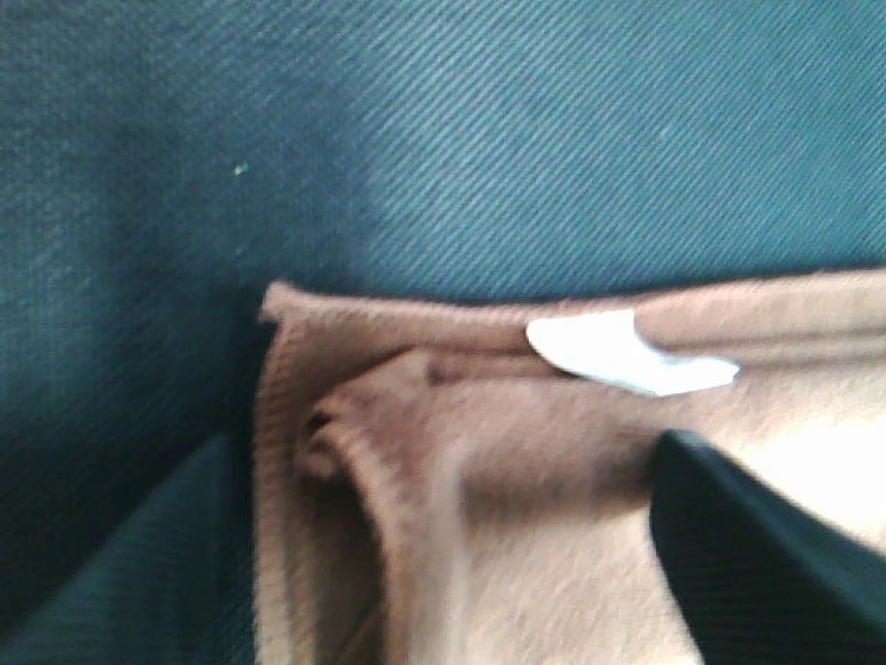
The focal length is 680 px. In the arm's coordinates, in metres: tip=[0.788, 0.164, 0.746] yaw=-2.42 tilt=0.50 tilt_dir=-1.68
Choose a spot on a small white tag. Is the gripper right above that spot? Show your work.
Small white tag: at (644, 373)
Spot straight below the gripper: (437, 480)
Gap right in the image ≈ 0.044 m
Gap up in the image ≈ 0.018 m
Image right, in the arm's axes = (cos(yaw), sin(yaw)) = (cos(-2.42), sin(-2.42)) = (-0.751, -0.661)
Image up, in the arm's axes = (-sin(yaw), cos(yaw)) = (0.661, -0.751)
Move = gap right * image right + gap up * image up = 0.044 * (-0.751, -0.661) + 0.018 * (0.661, -0.751) = (-0.021, -0.043) m
New position = tip + move = (0.788, 0.164) + (-0.021, -0.043) = (0.767, 0.121) m
Distance to move = sqrt((-0.021)^2 + (-0.043)^2) = 0.048 m
Lined up (within 0.02 m)? 0.048 >= 0.02, so no
